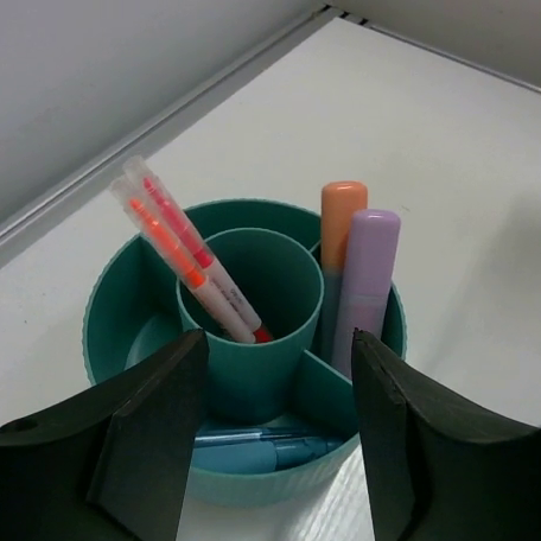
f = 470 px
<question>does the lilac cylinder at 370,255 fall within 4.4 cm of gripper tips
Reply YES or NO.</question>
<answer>NO</answer>
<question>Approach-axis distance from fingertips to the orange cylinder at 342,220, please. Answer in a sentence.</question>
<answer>The gripper's remaining advance to be level with the orange cylinder at 342,220 is 8.9 cm.</answer>
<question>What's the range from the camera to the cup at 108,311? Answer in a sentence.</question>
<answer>The range from the camera to the cup at 108,311 is 23.1 cm.</answer>
